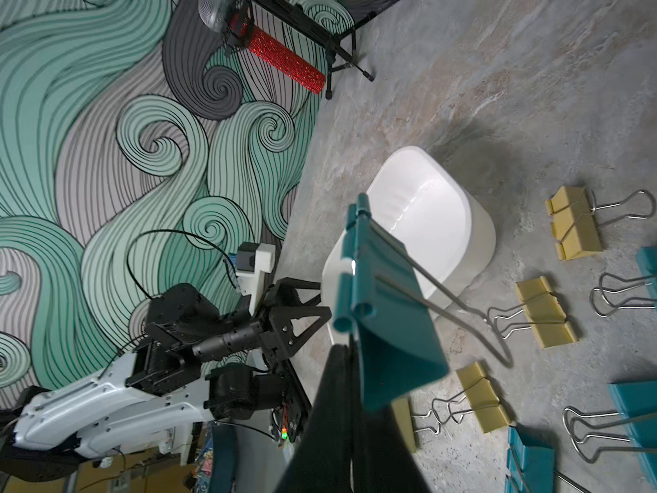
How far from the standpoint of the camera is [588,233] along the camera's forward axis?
19.0 centimetres

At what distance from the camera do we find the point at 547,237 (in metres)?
0.216

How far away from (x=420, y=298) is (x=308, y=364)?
18.98 inches

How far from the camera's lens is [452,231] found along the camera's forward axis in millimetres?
292

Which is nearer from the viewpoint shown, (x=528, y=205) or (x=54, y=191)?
(x=528, y=205)

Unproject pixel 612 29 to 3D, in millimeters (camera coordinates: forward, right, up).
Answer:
(199, 224, 159)

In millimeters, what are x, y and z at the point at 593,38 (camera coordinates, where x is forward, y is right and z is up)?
(210, 219, 160)

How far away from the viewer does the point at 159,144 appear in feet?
2.194

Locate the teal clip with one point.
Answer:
(382, 315)

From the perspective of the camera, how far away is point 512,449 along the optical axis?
0.209 meters

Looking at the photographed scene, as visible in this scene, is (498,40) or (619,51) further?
(498,40)

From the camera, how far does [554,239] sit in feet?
0.692

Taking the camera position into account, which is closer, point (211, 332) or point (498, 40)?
point (498, 40)

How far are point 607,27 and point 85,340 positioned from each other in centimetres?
98.0

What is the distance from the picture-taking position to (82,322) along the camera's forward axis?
2.198ft

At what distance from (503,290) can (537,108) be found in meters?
0.158

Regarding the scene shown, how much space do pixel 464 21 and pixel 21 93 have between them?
799mm

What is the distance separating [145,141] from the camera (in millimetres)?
656
